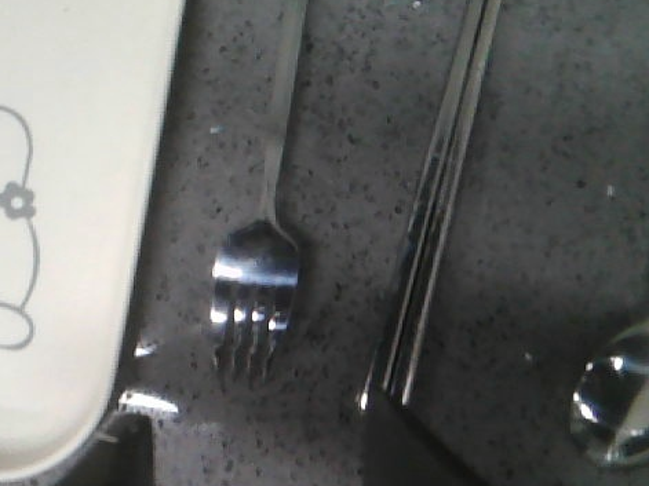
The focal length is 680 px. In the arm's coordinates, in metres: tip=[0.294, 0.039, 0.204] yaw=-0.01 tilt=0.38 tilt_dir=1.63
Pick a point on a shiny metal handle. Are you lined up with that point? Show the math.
Shiny metal handle: pixel (288, 48)
Going straight down, the gripper lands at: (273, 385)
Offset right in the image ≈ 0.007 m
Offset up in the image ≈ 0.102 m
Image right, in the arm's axes = (cos(yaw), sin(yaw)) = (cos(-0.01), sin(-0.01)) = (1.000, -0.010)
Image up, in the arm's axes = (-sin(yaw), cos(yaw)) = (0.010, 1.000)
Move = offset right * image right + offset up * image up = 0.007 * (1.000, -0.010) + 0.102 * (0.010, 1.000) = (0.008, 0.102) m
Goal = tip + move = (0.294, 0.039) + (0.008, 0.102) = (0.302, 0.141) m
Length of the move = sqrt(0.008^2 + 0.102^2) = 0.102 m
Lined up (within 0.02 m)? 0.102 >= 0.02, so no
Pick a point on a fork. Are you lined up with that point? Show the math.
Fork: pixel (255, 273)
Going straight down, the gripper lands at: (273, 385)
Offset right in the image ≈ -0.004 m
Offset up in the image ≈ 0.034 m
Image right, in the arm's axes = (cos(yaw), sin(yaw)) = (cos(-0.01), sin(-0.01)) = (1.000, -0.010)
Image up, in the arm's axes = (-sin(yaw), cos(yaw)) = (0.010, 1.000)
Move = offset right * image right + offset up * image up = -0.004 * (1.000, -0.010) + 0.034 * (0.010, 1.000) = (-0.004, 0.034) m
Goal = tip + move = (0.294, 0.039) + (-0.004, 0.034) = (0.290, 0.073) m
Length of the move = sqrt((-0.004)^2 + 0.034^2) = 0.034 m
Lined up (within 0.02 m)? 0.034 >= 0.02, so no
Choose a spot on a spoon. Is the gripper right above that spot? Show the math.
Spoon: pixel (634, 394)
Going straight down, the gripper lands at: (273, 385)
Offset right in the image ≈ 0.108 m
Offset up in the image ≈ -0.005 m
Image right, in the arm's axes = (cos(yaw), sin(yaw)) = (cos(-0.01), sin(-0.01)) = (1.000, -0.010)
Image up, in the arm's axes = (-sin(yaw), cos(yaw)) = (0.010, 1.000)
Move = offset right * image right + offset up * image up = 0.108 * (1.000, -0.010) + (-0.005) * (0.010, 1.000) = (0.108, -0.006) m
Goal = tip + move = (0.294, 0.039) + (0.108, -0.006) = (0.402, 0.033) m
Length of the move = sqrt(0.108^2 + (-0.006)^2) = 0.108 m
Lined up (within 0.02 m)? 0.108 >= 0.02, so no
